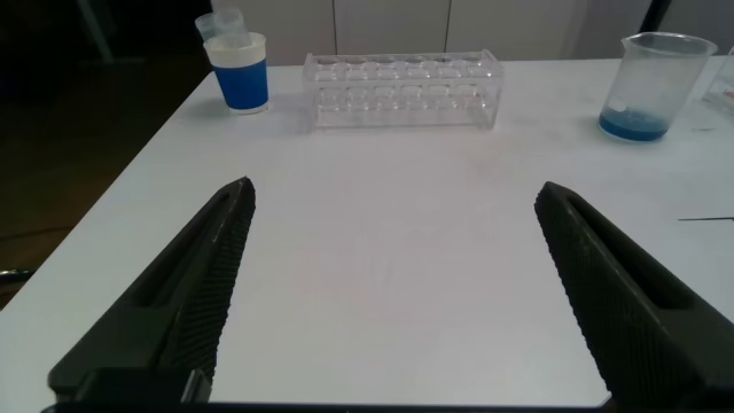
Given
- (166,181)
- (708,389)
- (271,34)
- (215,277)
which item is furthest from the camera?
(271,34)

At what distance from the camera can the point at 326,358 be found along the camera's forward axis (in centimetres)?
23.9

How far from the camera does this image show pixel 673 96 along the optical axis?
398 millimetres

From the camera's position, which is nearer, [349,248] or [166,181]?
[349,248]

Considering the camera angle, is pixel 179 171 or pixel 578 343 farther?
pixel 179 171

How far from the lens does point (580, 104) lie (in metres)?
0.513

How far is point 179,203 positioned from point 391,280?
0.226 metres

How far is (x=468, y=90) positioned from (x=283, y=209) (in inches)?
10.42

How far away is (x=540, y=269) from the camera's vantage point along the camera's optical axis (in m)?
0.291

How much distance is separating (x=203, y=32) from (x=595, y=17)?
4.061 ft

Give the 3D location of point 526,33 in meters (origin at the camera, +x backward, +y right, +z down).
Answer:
(-1.130, 0.511, -0.526)

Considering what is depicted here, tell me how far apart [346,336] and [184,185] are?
0.815 feet

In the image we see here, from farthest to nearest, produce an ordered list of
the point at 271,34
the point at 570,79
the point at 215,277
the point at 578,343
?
the point at 271,34, the point at 570,79, the point at 578,343, the point at 215,277

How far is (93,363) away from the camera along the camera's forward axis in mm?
63

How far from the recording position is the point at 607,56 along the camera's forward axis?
4.003 feet

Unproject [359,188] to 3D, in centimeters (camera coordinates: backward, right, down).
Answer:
(-37.7, -0.1, -1.7)

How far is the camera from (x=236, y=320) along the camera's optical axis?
263 millimetres

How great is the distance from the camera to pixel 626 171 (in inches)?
15.37

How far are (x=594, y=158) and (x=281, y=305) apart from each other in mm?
369

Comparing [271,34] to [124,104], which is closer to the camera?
[271,34]

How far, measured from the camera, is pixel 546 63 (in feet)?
2.052

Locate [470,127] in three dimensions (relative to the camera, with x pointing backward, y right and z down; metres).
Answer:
(-0.468, 0.139, -0.098)

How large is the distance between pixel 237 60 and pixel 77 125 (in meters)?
2.274
